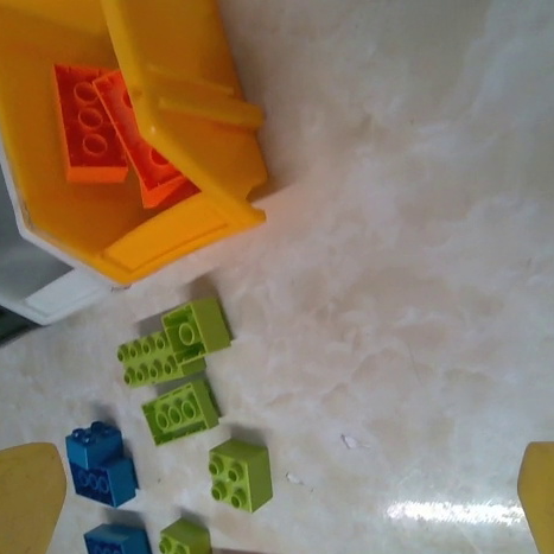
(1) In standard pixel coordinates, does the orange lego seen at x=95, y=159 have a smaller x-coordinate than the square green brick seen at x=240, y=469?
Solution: Yes.
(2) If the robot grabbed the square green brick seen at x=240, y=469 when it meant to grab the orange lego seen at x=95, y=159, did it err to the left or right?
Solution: Right.
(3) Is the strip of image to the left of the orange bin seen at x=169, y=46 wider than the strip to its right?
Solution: No.
